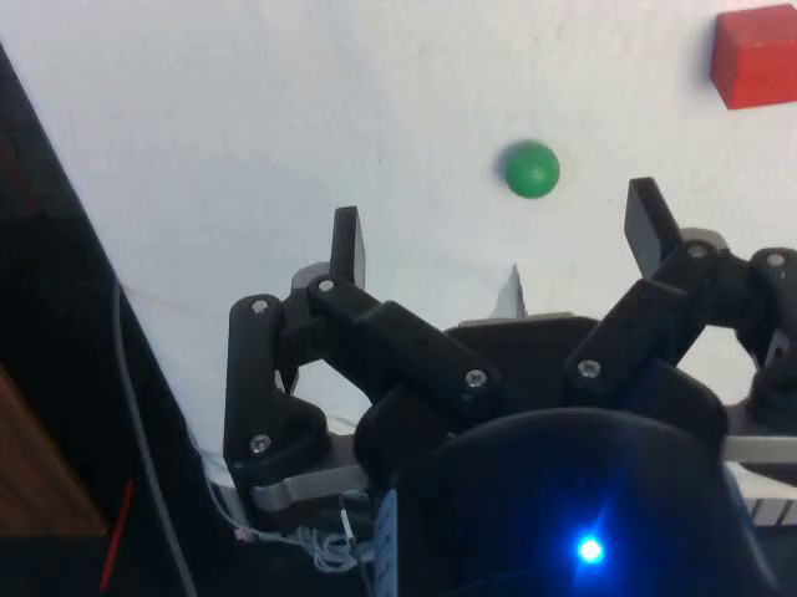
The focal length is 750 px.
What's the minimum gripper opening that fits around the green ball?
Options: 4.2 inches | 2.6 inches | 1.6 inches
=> 1.6 inches
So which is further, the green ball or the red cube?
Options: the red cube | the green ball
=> the green ball
